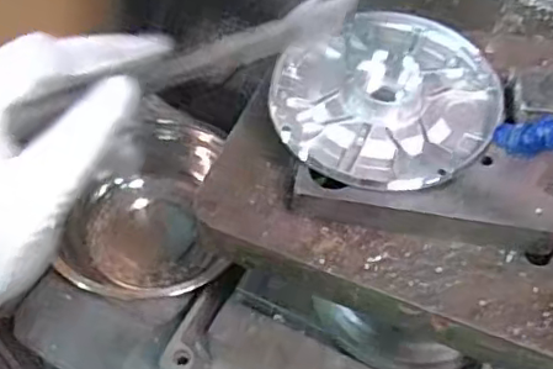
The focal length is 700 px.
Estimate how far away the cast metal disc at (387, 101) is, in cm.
42.8
